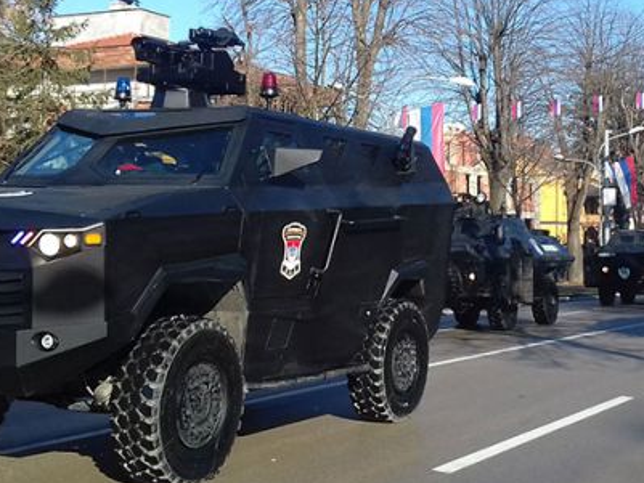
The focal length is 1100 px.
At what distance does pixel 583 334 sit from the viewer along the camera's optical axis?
19557mm

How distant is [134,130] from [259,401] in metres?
3.94

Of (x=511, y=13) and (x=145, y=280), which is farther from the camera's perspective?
(x=511, y=13)

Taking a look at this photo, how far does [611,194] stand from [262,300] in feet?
149

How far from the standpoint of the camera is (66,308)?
6.30 m

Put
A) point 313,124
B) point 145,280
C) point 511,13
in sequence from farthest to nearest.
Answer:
point 511,13 > point 313,124 > point 145,280

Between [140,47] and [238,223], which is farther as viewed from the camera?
[140,47]

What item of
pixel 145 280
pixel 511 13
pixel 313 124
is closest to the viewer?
pixel 145 280

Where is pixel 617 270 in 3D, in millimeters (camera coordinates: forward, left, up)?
(29022, -7918, -783)

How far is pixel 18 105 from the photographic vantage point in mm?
23005

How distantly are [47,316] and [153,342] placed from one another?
78 centimetres

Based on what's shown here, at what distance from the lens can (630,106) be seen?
47266mm

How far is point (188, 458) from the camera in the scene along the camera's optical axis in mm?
7015

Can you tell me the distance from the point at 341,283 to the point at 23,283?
3.04 metres

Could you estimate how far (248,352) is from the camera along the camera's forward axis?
765cm

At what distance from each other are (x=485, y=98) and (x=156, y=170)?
31103 mm

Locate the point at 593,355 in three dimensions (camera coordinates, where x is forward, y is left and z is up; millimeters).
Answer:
(15877, -3956, -1663)

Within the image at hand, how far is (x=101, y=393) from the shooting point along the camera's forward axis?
6883 mm

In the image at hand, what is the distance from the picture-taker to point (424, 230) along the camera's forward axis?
9978 millimetres

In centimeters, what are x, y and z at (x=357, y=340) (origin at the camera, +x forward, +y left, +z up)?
(909, -30, -81)

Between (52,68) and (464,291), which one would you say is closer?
(464,291)

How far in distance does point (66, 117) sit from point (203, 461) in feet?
9.46

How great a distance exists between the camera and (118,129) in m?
7.95
